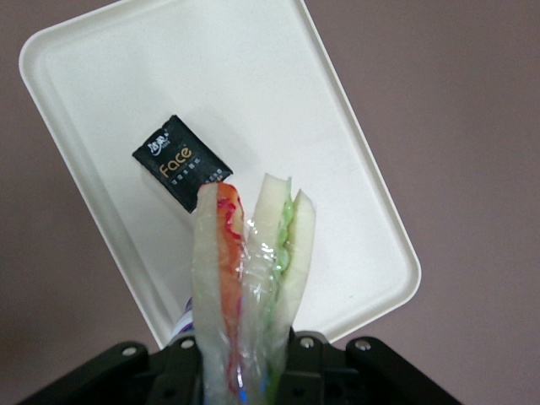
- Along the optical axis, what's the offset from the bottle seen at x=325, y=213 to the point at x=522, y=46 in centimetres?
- No bottle in this image.
- What's the spatial distance between the sandwich seen at x=254, y=278 and the point at x=151, y=132 in centimetres?
- 24.0 centimetres.
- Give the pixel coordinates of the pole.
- Pole not found.
- What depth does the camera see the black packet at in centimetres?
- 28.7 centimetres.
